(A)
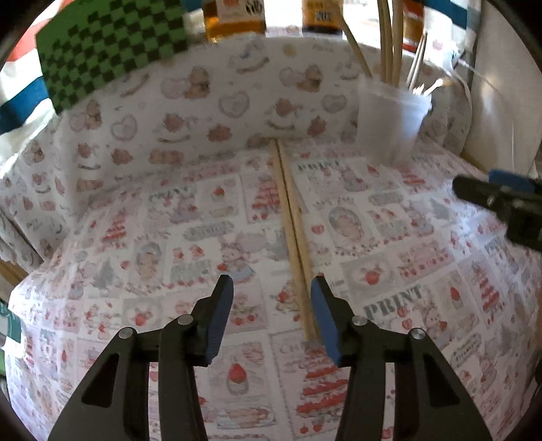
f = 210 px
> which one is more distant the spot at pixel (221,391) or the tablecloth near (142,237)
the tablecloth near (142,237)
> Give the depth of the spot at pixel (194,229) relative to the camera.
178 millimeters
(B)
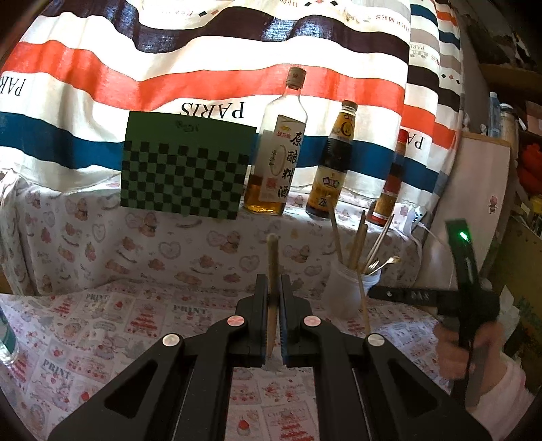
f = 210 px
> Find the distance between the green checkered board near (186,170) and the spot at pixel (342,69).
351 millimeters
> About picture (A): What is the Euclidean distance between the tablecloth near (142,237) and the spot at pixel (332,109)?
276 millimeters
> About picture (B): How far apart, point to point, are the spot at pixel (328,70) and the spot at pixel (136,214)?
415 millimeters
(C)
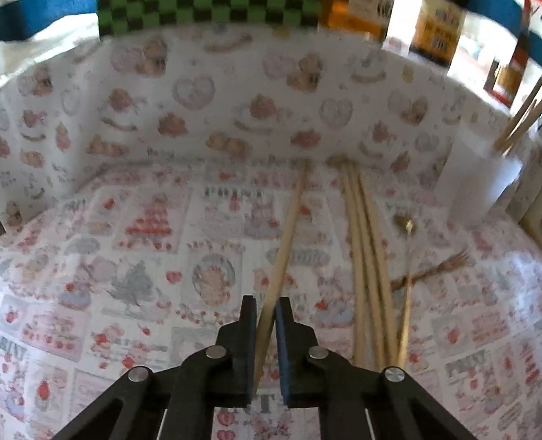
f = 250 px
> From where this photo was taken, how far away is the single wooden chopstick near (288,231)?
192 millimeters
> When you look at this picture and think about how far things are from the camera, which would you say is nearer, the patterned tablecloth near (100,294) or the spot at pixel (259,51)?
the patterned tablecloth near (100,294)
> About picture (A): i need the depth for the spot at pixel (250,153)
252 millimeters
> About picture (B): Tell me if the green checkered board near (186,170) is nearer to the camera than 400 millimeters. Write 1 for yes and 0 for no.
1
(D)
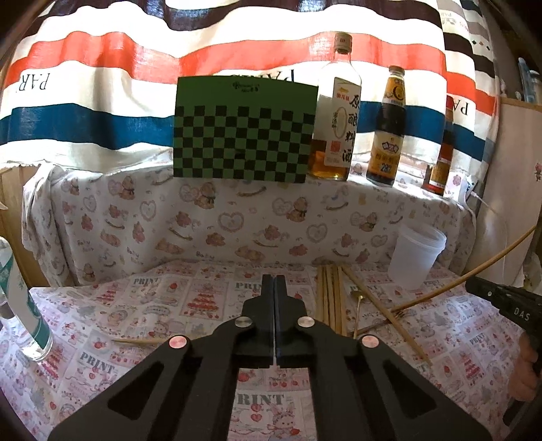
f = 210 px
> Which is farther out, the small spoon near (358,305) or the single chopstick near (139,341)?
the small spoon
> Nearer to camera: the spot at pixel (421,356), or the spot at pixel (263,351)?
the spot at pixel (263,351)
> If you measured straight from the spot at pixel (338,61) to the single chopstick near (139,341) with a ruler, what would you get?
462 millimeters
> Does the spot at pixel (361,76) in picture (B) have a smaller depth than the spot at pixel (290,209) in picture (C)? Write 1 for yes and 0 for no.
0
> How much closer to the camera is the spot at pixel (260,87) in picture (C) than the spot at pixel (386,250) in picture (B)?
250 millimeters
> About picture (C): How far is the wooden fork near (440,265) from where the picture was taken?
188 millimeters
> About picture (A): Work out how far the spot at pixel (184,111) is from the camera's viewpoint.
193 millimeters
